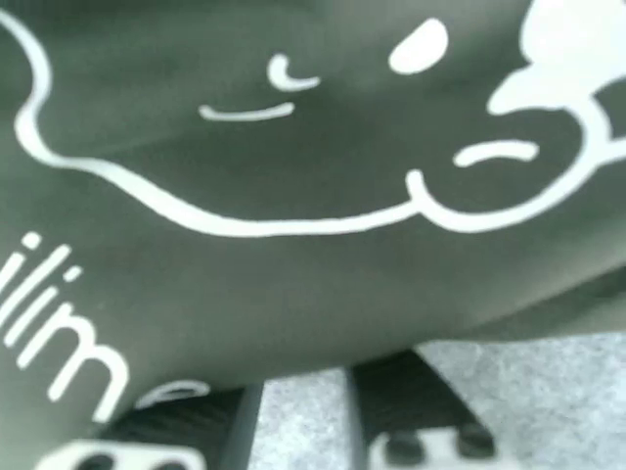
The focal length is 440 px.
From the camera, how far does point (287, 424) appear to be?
0.142m

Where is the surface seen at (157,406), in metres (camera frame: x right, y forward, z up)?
(-0.031, 0.089, -0.034)

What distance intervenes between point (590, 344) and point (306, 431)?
0.092m

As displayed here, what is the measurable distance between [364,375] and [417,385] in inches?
0.46

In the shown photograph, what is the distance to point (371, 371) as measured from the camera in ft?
0.328

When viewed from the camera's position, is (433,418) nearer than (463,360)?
Yes

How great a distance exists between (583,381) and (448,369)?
4.5 centimetres

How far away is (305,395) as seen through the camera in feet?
0.447

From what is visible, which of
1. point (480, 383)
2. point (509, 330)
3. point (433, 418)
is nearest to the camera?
point (433, 418)

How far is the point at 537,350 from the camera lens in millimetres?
134

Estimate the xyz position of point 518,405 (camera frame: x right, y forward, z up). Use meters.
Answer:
(0.067, 0.144, -0.055)

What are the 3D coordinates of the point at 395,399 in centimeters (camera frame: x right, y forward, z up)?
(1.7, 9.0, -3.3)

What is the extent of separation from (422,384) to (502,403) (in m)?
0.065

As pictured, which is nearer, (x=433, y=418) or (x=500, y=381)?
(x=433, y=418)

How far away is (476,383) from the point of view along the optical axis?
5.44 inches

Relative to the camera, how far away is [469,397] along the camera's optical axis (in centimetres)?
14.1

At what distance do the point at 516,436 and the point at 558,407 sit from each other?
17mm

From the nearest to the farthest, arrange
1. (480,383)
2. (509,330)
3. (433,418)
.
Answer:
1. (433,418)
2. (509,330)
3. (480,383)

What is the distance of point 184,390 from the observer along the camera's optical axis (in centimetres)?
9.7

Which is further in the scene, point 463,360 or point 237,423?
point 463,360

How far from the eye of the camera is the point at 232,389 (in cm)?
9.8

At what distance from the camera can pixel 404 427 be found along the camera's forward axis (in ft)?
0.267

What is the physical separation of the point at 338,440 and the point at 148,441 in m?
0.084
